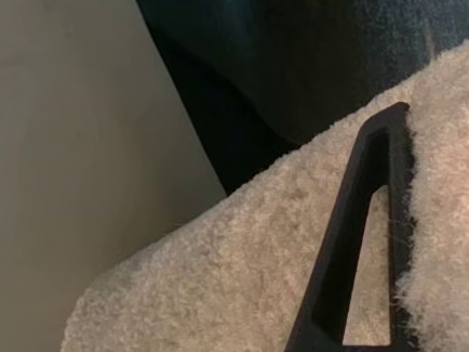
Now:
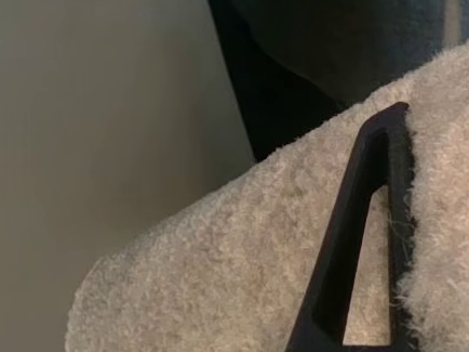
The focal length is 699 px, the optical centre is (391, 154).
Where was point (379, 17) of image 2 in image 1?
[370, 86]
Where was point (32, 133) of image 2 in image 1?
[8, 239]
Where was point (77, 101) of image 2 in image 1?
[51, 202]
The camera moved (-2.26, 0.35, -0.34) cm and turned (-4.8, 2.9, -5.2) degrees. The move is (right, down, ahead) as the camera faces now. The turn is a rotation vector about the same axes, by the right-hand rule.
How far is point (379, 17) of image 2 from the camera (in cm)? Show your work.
Match in image 1: (370, 86)
Lens distortion: small
Corrected for the turn = (370, 86) rotated by (4.8, -2.9, 5.2) degrees = (343, 23)
Parallax in x = 343 − 379 = -36 px
Pixels from centre = 343 − 391 = -48 px
Depth = (focal length × move right − pixels from centre × move ahead) ÷ parallax = (699 × (-2.26) − (-48) × (-0.34)) ÷ (-36) = (-1579.74 − 16.32) ÷ (-36) = -1596.06 ÷ (-36) = 44.3 cm
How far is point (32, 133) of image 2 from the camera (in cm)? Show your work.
Match in image 1: (8, 239)
Lens distortion: small
Corrected for the turn = (8, 239) rotated by (4.8, -2.9, 5.2) degrees = (-41, 144)
Parallax in x = -41 − 32 = -73 px
Pixels from centre = -41 − 391 = -432 px
Depth = (focal length × move right − pixels from centre × move ahead) ÷ parallax = (699 × (-2.26) − (-432) × (-0.34)) ÷ (-73) = (-1579.74 − 146.88) ÷ (-73) = -1726.62 ÷ (-73) = 23.7 cm
